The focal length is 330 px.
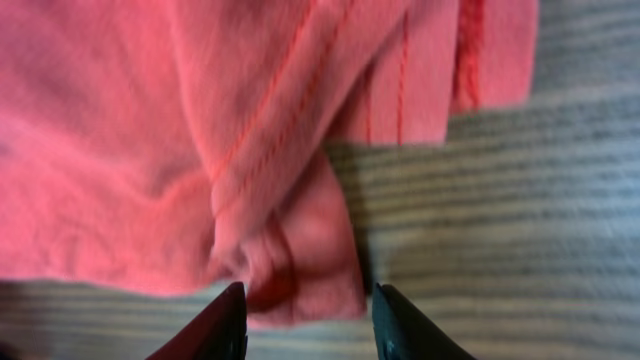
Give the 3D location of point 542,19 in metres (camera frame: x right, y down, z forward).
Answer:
(0.043, -0.031, 0.062)

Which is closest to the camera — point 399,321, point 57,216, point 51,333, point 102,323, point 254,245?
point 399,321

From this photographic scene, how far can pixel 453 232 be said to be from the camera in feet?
0.282

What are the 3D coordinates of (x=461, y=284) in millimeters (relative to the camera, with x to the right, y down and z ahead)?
(41, 30, 92)

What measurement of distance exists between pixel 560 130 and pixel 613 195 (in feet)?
0.065

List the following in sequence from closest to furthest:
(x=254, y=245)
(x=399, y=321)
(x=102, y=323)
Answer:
(x=399, y=321) → (x=254, y=245) → (x=102, y=323)

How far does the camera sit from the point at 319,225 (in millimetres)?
91

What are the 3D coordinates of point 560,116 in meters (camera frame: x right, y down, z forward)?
(0.051, -0.013, 0.068)

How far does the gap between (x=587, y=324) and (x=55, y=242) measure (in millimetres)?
187

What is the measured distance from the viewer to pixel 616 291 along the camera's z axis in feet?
0.264

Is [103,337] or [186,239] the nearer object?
[186,239]

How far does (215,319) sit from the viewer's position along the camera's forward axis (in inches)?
2.71

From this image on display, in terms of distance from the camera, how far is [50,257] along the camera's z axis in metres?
0.137

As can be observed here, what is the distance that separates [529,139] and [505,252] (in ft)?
0.101

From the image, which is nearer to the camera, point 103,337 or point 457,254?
point 457,254

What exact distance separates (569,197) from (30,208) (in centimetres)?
18.3

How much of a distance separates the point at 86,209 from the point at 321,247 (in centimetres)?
9.2

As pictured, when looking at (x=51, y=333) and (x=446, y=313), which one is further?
(x=51, y=333)

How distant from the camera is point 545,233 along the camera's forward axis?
7.9 cm

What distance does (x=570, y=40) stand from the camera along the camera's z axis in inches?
2.44

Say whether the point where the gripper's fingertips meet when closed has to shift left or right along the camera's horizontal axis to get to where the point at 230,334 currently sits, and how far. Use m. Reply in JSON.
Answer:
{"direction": "left", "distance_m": 0.020}

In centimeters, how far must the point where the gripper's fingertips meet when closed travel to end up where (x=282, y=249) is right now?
1.7

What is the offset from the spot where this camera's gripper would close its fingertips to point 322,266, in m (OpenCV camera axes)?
(0.002, -0.009, 0.002)

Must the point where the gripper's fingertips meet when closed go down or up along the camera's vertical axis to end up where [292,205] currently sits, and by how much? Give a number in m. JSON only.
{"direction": "up", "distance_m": 0.027}

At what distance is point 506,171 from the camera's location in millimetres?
76

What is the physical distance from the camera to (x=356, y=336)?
113 mm

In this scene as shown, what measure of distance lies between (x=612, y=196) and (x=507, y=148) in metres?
0.025
